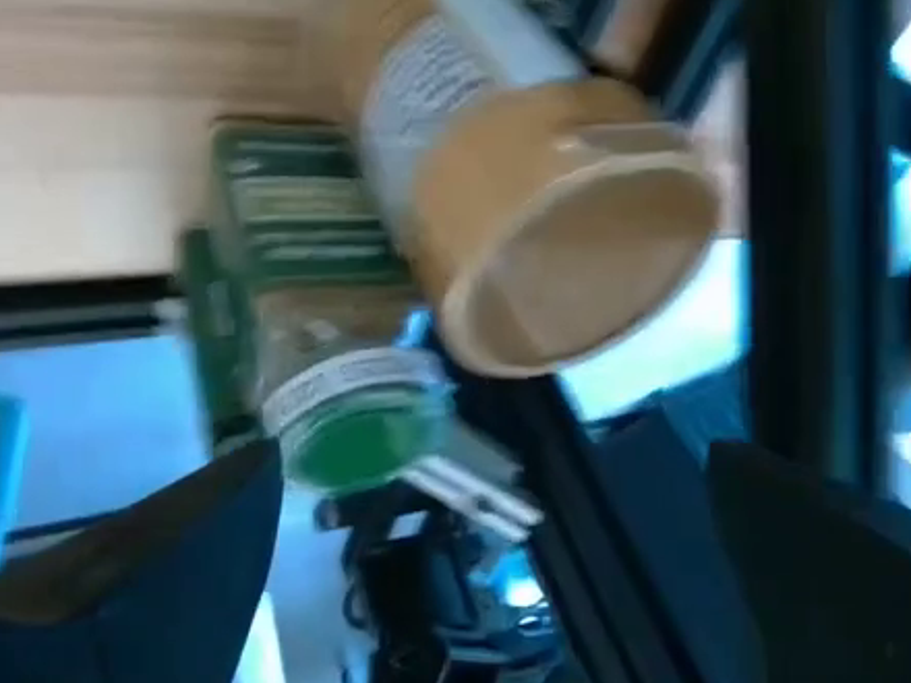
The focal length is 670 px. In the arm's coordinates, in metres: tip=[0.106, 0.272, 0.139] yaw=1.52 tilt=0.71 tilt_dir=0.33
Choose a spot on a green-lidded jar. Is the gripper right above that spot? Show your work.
Green-lidded jar: at (334, 373)
Where the gripper would land: (424, 247)
Offset right in the image ≈ -0.024 m
Offset up in the image ≈ -0.027 m
Image right, in the arm's axes = (cos(yaw), sin(yaw)) = (cos(1.52), sin(1.52)) = (0.051, 0.999)
Image up, in the arm's axes = (-sin(yaw), cos(yaw)) = (-0.999, 0.051)
Move = offset right · image right + offset up · image up = -0.024 · (0.051, 0.999) + (-0.027) · (-0.999, 0.051) = (0.026, -0.025) m
Target = tip + move = (0.106, 0.272) + (0.026, -0.025) = (0.132, 0.247) m
Length of the move = √(0.026² + (-0.025)²) = 0.036 m
Lined up (within 0.02 m)? 0.036 ≥ 0.02, so no
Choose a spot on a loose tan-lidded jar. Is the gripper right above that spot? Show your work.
Loose tan-lidded jar: at (549, 208)
Where the gripper would land: (424, 247)
Offset right in the image ≈ 0.018 m
Offset up in the image ≈ 0.019 m
Image right, in the arm's axes = (cos(yaw), sin(yaw)) = (cos(1.52), sin(1.52)) = (0.051, 0.999)
Image up, in the arm's axes = (-sin(yaw), cos(yaw)) = (-0.999, 0.051)
Move = offset right · image right + offset up · image up = 0.018 · (0.051, 0.999) + 0.019 · (-0.999, 0.051) = (-0.018, 0.019) m
Target = tip + move = (0.106, 0.272) + (-0.018, 0.019) = (0.088, 0.291) m
Length of the move = √((-0.018)² + 0.019²) = 0.026 m
Lined up (within 0.02 m)? 0.026 ≥ 0.02, so no
